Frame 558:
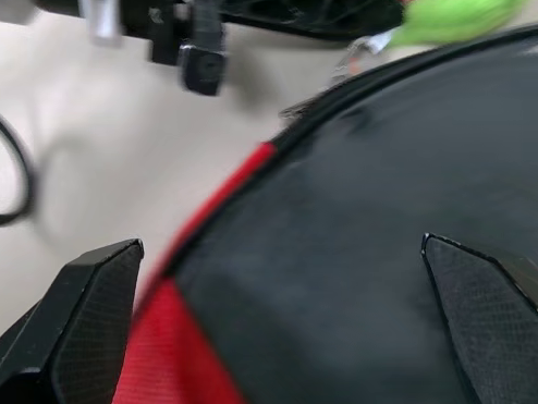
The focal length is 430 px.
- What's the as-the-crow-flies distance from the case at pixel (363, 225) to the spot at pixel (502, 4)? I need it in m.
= 0.103
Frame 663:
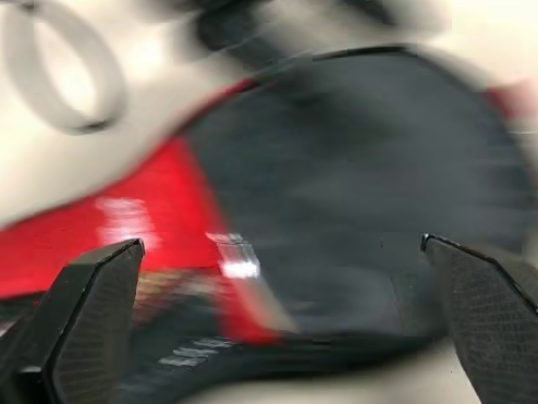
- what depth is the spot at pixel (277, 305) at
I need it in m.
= 0.185
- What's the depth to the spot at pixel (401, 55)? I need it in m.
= 0.233
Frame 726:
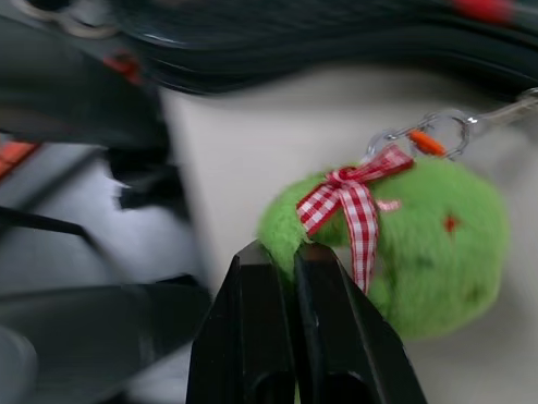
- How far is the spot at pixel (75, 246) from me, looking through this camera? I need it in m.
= 0.835
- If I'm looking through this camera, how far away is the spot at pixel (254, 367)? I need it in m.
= 0.061
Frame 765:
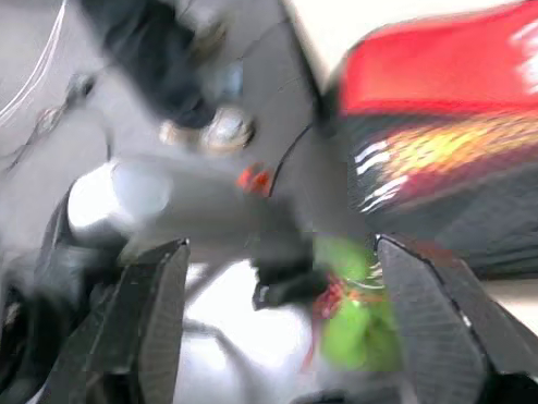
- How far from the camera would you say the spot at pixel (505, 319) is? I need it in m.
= 0.071
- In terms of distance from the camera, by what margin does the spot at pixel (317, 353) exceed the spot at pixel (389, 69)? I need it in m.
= 0.647
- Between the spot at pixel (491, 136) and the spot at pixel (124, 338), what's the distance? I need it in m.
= 0.164
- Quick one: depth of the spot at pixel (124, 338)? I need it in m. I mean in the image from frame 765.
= 0.064
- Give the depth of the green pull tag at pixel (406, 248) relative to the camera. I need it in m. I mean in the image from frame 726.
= 0.090
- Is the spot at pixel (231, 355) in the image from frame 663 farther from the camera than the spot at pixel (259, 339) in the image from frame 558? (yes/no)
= Yes.
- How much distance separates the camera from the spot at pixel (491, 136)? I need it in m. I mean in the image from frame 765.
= 0.177
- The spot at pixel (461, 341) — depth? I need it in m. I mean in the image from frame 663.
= 0.093
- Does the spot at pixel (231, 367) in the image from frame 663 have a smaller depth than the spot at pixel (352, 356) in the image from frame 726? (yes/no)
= No.
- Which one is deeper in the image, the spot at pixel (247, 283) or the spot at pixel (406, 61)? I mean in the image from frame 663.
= spot at pixel (406, 61)
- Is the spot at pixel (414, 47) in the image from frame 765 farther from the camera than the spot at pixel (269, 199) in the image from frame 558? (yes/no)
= Yes.
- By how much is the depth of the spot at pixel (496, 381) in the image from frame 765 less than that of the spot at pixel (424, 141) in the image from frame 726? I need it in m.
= 0.059
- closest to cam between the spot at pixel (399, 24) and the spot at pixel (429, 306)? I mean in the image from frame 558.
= spot at pixel (429, 306)
